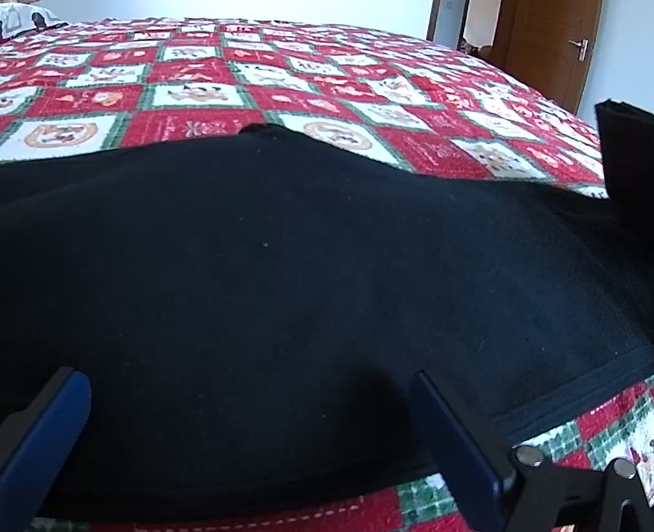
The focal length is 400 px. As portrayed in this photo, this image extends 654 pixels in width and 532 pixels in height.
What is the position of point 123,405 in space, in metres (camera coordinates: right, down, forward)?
(-0.056, 0.041, 0.097)

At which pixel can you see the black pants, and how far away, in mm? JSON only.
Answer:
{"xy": [246, 265], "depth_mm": 137}

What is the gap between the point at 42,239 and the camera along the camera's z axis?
0.364 feet

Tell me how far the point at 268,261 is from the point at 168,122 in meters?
0.17

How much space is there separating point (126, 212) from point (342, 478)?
4.66 inches

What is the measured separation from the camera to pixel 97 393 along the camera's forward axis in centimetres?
9.6

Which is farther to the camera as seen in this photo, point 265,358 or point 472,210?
point 472,210

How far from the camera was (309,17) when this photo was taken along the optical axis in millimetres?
2078

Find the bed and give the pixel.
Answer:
(323,91)

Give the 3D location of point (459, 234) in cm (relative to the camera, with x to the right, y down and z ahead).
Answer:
(6.6, -1.5, 18.7)

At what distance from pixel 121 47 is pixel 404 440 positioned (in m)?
0.66

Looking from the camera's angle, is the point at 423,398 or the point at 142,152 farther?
the point at 142,152

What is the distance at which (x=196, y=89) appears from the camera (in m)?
0.32

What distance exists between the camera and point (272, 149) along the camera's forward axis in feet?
0.59

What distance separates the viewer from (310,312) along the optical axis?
13.4cm

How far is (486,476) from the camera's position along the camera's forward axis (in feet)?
0.23

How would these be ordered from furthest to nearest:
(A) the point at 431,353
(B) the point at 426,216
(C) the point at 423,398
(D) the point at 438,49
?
(D) the point at 438,49
(B) the point at 426,216
(A) the point at 431,353
(C) the point at 423,398

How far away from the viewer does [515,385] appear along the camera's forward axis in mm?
139

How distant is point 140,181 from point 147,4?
227.5cm
